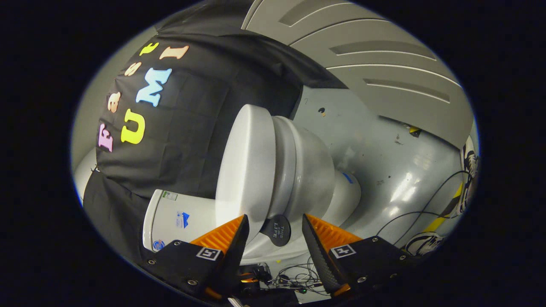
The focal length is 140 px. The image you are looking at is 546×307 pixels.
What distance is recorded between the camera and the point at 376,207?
337 mm

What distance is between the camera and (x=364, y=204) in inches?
14.92

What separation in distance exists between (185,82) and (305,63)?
32.55 inches

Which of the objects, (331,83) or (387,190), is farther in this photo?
(331,83)

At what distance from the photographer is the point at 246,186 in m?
0.140

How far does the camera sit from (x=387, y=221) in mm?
285

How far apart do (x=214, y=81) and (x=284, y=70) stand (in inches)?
19.67

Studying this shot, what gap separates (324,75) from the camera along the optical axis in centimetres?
66.1

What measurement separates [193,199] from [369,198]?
0.608 m

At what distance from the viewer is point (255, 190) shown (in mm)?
142

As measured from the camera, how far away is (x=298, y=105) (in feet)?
2.828

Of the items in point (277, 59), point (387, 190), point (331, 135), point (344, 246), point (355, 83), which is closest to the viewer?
point (344, 246)

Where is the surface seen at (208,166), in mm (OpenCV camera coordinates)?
(-521, 67, 968)

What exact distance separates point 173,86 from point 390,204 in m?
1.369

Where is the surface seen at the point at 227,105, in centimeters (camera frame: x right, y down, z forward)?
(-33.4, -41.5, 83.6)

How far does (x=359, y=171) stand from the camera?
0.431m

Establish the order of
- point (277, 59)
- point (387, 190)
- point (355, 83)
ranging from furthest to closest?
point (277, 59)
point (387, 190)
point (355, 83)

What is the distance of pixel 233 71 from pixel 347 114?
2.622ft

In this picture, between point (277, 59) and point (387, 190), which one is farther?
point (277, 59)

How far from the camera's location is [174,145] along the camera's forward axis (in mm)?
828

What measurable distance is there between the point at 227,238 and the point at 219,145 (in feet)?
3.077

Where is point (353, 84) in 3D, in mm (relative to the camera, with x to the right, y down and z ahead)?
(191, -215, 265)
